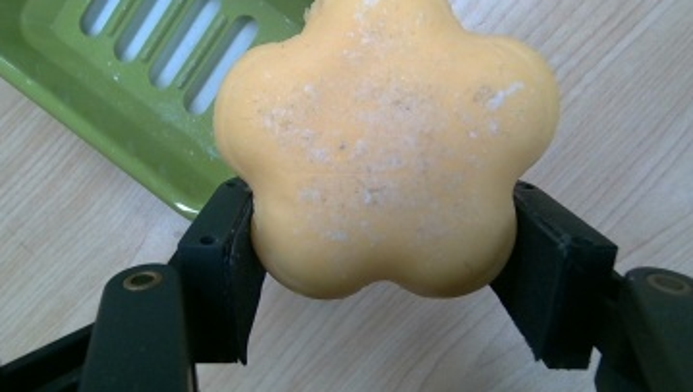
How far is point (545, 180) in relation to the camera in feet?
0.529

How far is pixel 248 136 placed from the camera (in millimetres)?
75

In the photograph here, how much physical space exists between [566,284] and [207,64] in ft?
0.467

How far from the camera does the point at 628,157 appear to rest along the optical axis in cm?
15.8

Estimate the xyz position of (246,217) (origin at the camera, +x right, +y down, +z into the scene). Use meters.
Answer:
(-0.020, 0.004, 0.081)

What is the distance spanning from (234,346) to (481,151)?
0.185 feet

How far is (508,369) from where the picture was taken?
167 millimetres

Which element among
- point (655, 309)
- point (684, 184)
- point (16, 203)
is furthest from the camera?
point (16, 203)

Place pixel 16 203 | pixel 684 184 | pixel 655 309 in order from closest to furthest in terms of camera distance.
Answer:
pixel 655 309
pixel 684 184
pixel 16 203

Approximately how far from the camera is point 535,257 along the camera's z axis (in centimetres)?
7.9

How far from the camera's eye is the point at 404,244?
7.6 cm

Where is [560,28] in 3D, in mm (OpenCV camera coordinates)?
(79, -62, 156)

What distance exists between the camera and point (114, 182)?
0.174m

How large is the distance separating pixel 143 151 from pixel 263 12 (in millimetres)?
68

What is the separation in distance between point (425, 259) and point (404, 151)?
0.020m

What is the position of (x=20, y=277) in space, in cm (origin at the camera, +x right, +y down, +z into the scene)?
(-14.7, 3.6, 18.1)

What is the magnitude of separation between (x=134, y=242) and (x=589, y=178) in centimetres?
18.4

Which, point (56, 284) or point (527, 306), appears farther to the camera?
point (56, 284)

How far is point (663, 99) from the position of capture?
15.6 cm

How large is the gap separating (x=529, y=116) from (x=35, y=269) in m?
0.206

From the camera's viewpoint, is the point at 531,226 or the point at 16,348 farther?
the point at 16,348

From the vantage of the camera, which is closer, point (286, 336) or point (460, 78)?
point (460, 78)

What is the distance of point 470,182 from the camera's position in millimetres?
75
